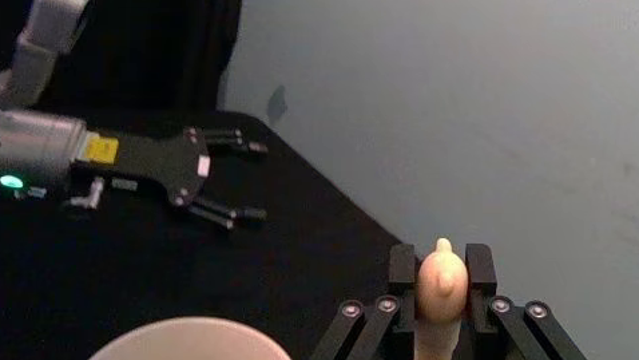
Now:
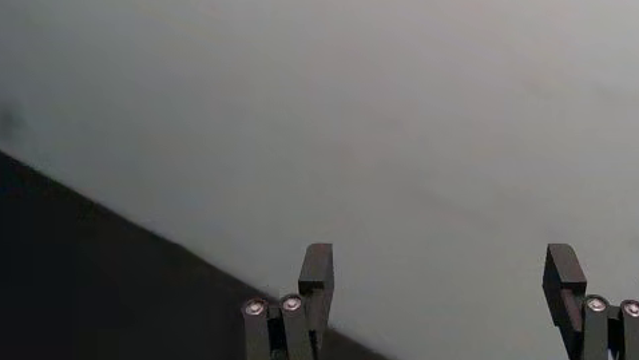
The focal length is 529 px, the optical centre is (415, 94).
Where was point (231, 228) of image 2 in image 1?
[449, 236]
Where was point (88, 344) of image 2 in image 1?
[331, 309]
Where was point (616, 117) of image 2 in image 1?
out of view
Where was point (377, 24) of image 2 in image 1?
[629, 72]
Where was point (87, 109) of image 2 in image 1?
[341, 106]
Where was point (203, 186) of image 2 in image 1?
[430, 193]
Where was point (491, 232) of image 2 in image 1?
out of view
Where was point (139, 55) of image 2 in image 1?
[392, 67]
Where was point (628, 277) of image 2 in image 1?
out of view
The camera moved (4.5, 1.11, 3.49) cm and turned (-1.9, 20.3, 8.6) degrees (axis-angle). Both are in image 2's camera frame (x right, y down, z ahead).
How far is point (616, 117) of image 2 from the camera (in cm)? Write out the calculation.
Same point in image 1: out of view, so can't triangulate
Estimated depth: about 38.2 cm
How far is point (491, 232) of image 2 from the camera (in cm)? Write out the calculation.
Same point in image 1: out of view, so can't triangulate
Estimated depth: about 43.4 cm
